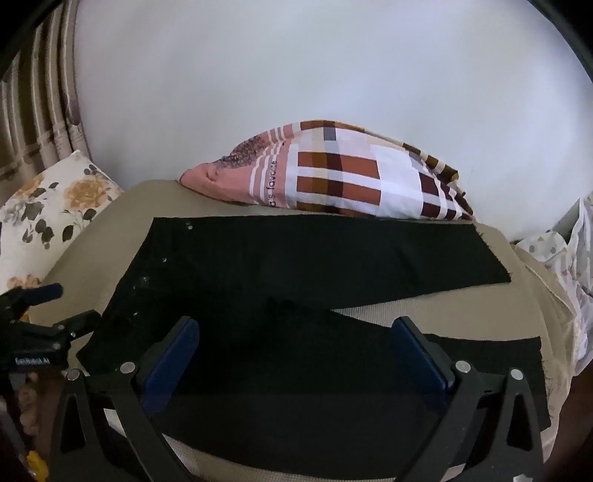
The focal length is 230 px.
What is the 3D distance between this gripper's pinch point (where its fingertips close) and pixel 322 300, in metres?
0.178

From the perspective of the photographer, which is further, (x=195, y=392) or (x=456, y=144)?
(x=456, y=144)

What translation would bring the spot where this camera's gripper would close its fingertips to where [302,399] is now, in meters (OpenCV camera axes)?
(0.007, 0.122, 0.072)

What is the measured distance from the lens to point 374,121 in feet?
1.588

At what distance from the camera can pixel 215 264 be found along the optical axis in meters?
0.332

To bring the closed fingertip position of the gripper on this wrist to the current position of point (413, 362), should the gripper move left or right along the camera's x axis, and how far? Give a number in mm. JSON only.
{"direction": "right", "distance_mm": 52}

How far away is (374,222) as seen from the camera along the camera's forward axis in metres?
0.424

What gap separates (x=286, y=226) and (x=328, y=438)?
33.3 centimetres

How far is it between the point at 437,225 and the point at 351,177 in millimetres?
223

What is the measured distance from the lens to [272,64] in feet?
1.416

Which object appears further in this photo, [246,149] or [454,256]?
[246,149]

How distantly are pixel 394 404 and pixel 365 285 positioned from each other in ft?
0.587

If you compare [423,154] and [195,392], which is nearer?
[195,392]

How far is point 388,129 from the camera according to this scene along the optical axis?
489 mm

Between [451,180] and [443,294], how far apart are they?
34.0 centimetres

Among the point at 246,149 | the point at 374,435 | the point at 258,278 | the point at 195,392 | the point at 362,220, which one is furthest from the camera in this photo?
the point at 246,149

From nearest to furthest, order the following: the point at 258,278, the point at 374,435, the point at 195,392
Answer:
the point at 374,435, the point at 195,392, the point at 258,278

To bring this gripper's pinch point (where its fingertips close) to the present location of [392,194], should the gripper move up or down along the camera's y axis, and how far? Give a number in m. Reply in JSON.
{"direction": "up", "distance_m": 0.147}

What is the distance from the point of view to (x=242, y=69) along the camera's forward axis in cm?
45.0

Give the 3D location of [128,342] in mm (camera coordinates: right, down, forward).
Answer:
(-219, 123, 219)

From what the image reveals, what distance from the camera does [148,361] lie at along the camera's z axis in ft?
0.220

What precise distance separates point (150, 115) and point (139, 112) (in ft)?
0.205

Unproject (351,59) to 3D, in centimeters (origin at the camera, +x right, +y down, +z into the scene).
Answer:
(13.8, -45.6, 39.0)

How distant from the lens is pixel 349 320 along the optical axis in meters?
0.277

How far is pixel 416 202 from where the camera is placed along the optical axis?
417 millimetres

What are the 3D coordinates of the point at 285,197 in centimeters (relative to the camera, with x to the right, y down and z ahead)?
(-1.7, -10.2, 43.6)

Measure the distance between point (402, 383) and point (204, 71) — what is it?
80.3 cm
